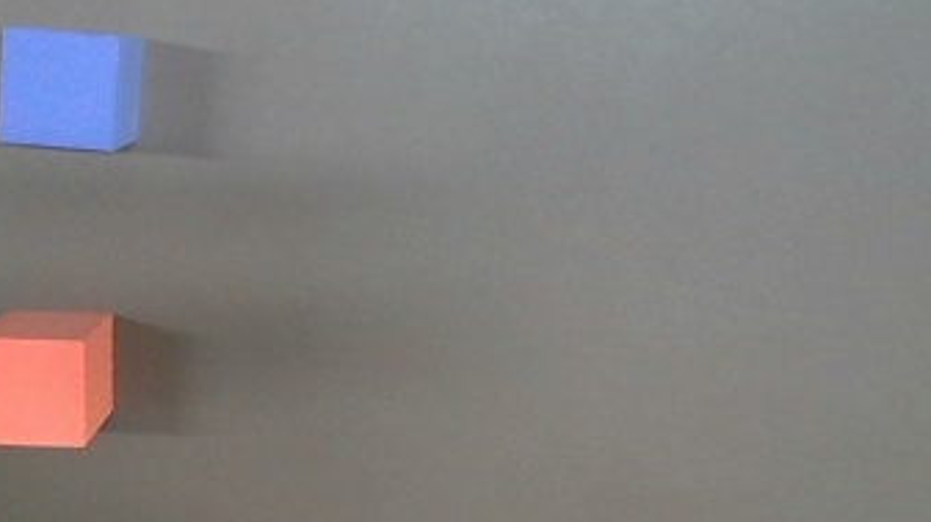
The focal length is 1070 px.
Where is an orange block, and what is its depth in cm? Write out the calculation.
Position in the image: (40, 363)
Endpoints: (41, 313), (41, 446)
Span in pixels = 446 − 313 = 133 px
Real span ≈ 7.4 cm
Distance = focal length × real span ÷ span in pixels = 1070 × 7.4 ÷ 133 = 59.5 cm
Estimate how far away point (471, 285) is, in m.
0.631
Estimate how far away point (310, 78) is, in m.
0.613
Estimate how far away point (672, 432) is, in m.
0.645
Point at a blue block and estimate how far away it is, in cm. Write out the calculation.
Position in the image: (70, 87)
Endpoints: (65, 148), (75, 33)
Span in pixels = √((75 − 65)² + (148 − 33)²) = 115 px
Real span ≈ 6.0 cm
Distance = focal length × real span ÷ span in pixels = 1070 × 6.0 ÷ 115 = 55.8 cm
